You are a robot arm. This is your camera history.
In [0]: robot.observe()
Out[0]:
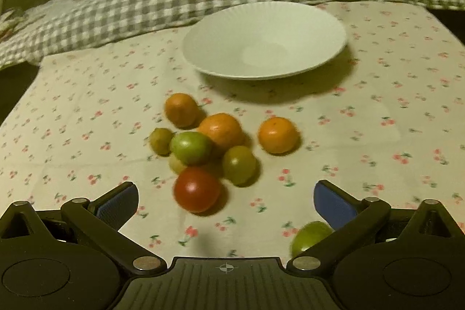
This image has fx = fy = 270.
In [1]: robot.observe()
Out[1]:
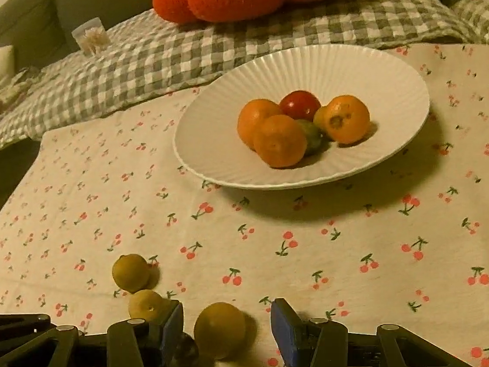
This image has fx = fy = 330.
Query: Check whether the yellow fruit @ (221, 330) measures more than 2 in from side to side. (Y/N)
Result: N
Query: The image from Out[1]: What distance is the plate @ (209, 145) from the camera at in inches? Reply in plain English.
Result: Approximately 10.3 in.
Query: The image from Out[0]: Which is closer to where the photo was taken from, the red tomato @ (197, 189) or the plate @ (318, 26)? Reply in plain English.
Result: The red tomato, I think.
